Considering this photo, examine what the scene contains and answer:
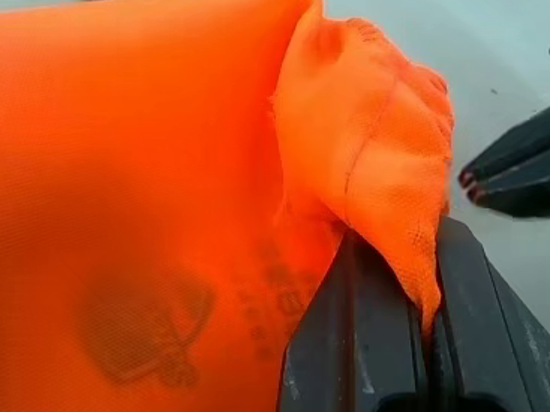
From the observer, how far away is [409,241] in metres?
0.072

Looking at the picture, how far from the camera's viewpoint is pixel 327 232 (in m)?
0.105

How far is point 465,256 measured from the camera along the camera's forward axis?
2.87 inches

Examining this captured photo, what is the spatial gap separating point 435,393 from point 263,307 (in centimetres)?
5.4

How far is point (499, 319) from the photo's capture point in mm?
65

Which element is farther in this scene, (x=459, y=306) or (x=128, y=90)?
(x=128, y=90)

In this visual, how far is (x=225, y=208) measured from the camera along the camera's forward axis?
0.398 feet

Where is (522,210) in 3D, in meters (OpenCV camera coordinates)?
(0.063, 0.001, 0.146)

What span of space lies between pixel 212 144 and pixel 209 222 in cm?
1.6

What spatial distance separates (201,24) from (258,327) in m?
0.061

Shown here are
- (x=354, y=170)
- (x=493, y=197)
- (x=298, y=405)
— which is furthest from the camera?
(x=493, y=197)

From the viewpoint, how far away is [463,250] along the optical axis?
7.4cm

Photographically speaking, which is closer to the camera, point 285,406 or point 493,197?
point 285,406

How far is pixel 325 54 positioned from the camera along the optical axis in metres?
0.108

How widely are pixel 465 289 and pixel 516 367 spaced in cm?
1.1

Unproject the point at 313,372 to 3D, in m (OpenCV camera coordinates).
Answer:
(0.004, 0.018, 0.063)

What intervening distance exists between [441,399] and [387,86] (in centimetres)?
5.2

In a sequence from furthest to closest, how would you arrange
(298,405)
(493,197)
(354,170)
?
(493,197) > (354,170) > (298,405)

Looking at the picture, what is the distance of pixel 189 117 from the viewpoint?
4.74 inches

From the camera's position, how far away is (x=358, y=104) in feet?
0.304

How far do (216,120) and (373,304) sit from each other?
65mm

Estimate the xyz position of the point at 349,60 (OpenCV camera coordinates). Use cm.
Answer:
(1.3, -2.6, 10.2)

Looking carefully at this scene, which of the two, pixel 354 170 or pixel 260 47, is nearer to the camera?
pixel 354 170
